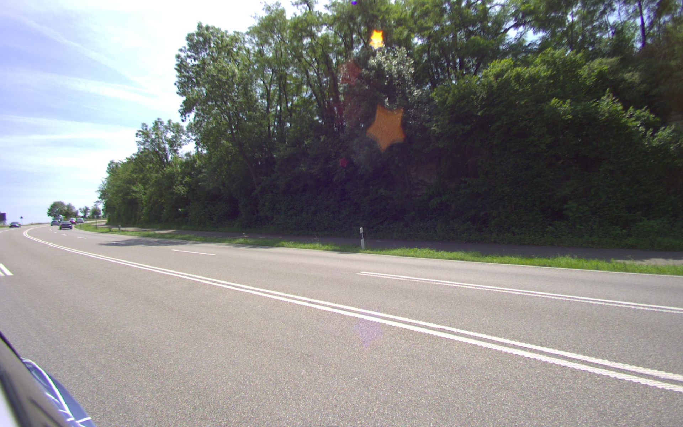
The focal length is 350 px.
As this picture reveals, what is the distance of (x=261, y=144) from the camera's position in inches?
1368

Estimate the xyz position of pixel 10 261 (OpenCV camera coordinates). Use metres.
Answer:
(-13.09, 1.93, 14.28)

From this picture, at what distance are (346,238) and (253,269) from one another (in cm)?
1459

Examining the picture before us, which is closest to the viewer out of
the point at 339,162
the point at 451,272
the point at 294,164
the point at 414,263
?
the point at 451,272

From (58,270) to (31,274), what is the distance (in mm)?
695

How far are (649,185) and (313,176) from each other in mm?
19501

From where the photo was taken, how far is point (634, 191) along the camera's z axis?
15094mm

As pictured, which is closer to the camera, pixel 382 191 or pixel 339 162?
pixel 382 191

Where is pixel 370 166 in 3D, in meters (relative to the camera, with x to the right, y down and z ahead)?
(2.10, -2.76, 21.92)

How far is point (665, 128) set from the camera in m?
14.5

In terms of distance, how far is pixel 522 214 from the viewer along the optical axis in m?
18.0

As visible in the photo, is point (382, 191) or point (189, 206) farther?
point (189, 206)

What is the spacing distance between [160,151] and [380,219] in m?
40.6

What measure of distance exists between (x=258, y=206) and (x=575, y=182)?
27.8 meters

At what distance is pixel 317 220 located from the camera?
27.2m

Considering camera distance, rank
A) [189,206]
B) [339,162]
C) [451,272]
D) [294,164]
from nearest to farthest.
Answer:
[451,272] < [339,162] < [294,164] < [189,206]

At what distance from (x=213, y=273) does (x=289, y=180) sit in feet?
59.8

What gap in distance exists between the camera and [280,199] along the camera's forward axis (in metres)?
31.3

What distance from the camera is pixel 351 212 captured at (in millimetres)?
25511

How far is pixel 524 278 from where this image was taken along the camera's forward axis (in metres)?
8.07

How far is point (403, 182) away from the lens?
25.0 meters

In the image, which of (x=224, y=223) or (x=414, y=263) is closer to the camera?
(x=414, y=263)

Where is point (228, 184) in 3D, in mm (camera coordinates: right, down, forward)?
(-11452, -2932, 37802)
